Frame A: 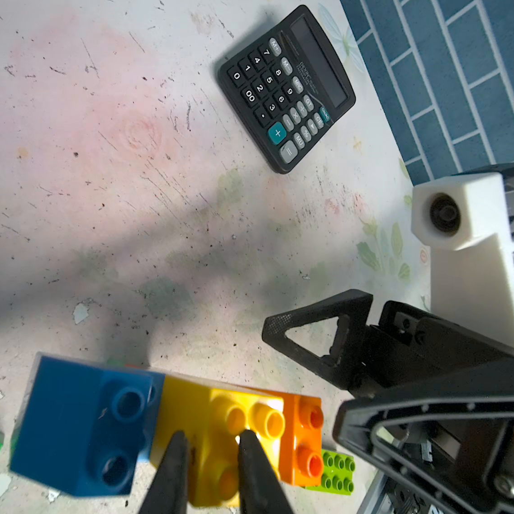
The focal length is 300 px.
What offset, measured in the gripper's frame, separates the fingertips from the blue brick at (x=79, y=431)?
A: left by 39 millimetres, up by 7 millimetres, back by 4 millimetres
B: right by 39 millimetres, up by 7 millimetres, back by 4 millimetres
A
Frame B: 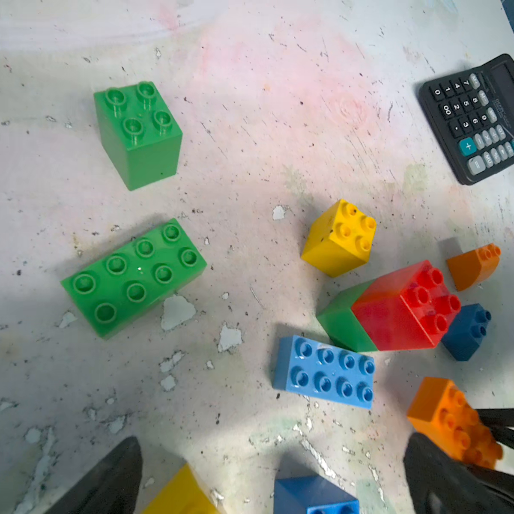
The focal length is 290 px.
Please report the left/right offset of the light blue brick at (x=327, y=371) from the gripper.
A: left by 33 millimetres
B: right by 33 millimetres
B
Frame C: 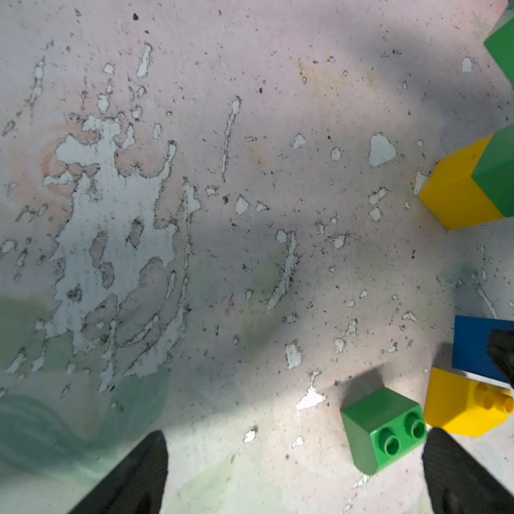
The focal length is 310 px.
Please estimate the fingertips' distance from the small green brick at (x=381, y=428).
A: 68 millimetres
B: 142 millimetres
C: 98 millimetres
A
